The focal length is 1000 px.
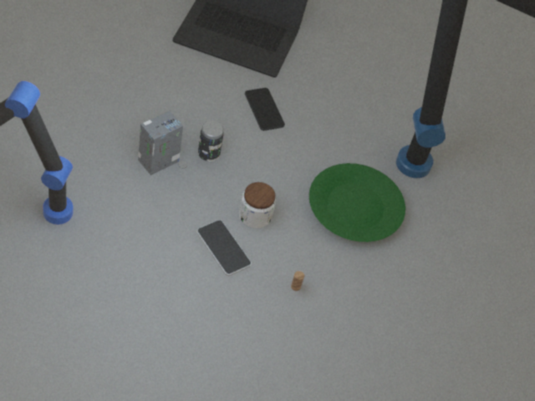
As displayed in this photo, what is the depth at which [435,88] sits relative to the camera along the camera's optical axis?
2.537 metres

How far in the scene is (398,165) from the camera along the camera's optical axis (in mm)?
2801

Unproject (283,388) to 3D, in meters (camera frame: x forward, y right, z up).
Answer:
(2.343, 0.038, -0.441)

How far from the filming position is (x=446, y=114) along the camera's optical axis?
2.970 meters

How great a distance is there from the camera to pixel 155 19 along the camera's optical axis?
3.031 meters

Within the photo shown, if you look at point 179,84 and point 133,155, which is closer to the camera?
point 133,155

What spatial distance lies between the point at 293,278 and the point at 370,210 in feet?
1.135

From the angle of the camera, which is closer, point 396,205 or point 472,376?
point 472,376

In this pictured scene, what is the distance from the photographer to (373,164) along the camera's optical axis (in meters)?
2.806

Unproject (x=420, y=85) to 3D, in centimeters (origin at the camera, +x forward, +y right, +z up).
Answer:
(302.7, 46.2, 34.8)

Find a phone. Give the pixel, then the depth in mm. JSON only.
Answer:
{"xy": [264, 109], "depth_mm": 2863}

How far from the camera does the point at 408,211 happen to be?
272.2 centimetres

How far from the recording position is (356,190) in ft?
8.972

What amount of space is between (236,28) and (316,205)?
2.271 feet

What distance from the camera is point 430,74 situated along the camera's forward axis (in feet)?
8.273

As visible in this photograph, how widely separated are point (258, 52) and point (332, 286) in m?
0.826

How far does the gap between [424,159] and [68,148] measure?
972mm

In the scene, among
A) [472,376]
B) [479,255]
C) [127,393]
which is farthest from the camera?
[479,255]
